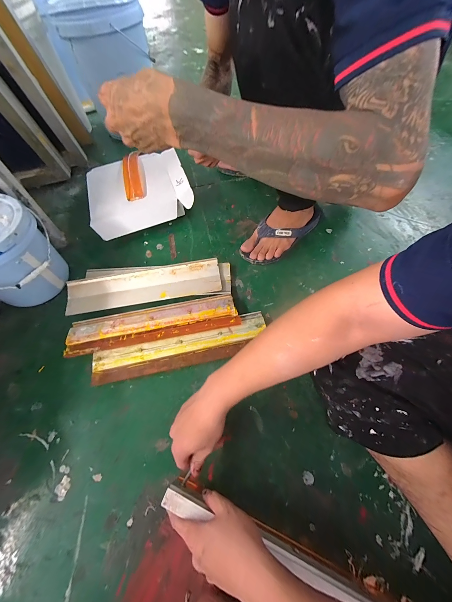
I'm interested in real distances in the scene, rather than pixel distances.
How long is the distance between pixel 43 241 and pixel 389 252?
908mm

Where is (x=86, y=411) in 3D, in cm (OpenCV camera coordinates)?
(-30.2, 24.1, 47.4)

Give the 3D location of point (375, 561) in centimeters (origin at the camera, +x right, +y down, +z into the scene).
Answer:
(23.4, 40.7, 34.1)

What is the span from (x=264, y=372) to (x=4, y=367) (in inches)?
24.91

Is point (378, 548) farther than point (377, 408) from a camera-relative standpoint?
Yes

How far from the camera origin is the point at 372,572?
0.337 m

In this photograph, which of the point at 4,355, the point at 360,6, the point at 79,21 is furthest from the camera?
the point at 79,21

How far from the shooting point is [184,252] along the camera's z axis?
651 millimetres

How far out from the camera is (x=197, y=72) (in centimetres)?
129.9

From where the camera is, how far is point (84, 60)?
766 mm

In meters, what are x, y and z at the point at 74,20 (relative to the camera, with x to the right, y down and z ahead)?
(-0.464, -0.858, 0.668)

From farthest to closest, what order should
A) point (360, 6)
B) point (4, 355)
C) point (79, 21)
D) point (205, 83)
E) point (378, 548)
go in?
1. point (79, 21)
2. point (205, 83)
3. point (4, 355)
4. point (378, 548)
5. point (360, 6)

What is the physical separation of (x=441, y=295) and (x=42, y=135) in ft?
3.659

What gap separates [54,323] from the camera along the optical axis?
1.889 ft

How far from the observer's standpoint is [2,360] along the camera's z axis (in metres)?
0.532

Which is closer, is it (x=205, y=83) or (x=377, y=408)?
(x=377, y=408)

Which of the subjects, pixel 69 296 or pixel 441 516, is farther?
pixel 69 296

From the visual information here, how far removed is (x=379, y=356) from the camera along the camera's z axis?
315 mm

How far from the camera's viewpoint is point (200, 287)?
1.856ft

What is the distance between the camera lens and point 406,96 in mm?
211

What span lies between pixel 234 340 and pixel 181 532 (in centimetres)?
31.3

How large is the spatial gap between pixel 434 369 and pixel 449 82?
6.396 ft

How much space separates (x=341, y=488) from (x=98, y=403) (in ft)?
1.647
